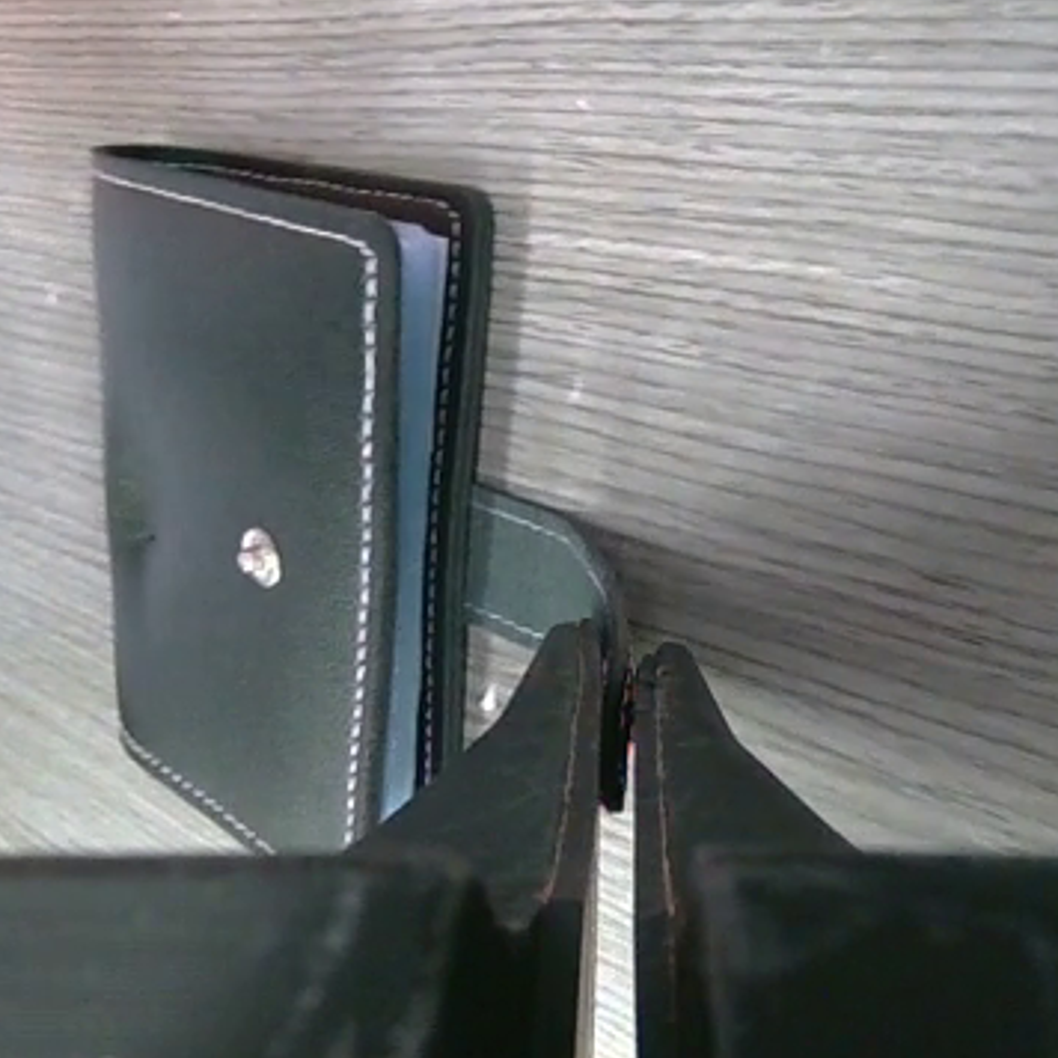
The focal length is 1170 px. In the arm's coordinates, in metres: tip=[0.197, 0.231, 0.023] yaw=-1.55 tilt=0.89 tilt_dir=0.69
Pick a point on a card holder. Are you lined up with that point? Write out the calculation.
Card holder: pixel (292, 313)
Where the gripper would land if it went straight down: (624, 661)
Gap right in the picture: about -0.044 m
Gap up in the picture: about 0.043 m
Picture right, in the arm's axes = (cos(yaw), sin(yaw)) = (cos(-1.55), sin(-1.55)) = (0.021, -1.000)
Picture up, in the arm's axes = (-sin(yaw), cos(yaw)) = (1.000, 0.021)
Move = gap right * picture right + gap up * picture up = -0.044 * (0.021, -1.000) + 0.043 * (1.000, 0.021) = (0.042, 0.045) m
New position = tip + move = (0.197, 0.231) + (0.042, 0.045) = (0.239, 0.276) m
Distance to move = sqrt(0.042^2 + 0.045^2) = 0.062 m
Lined up (within 0.02 m)? 0.062 >= 0.02, so no
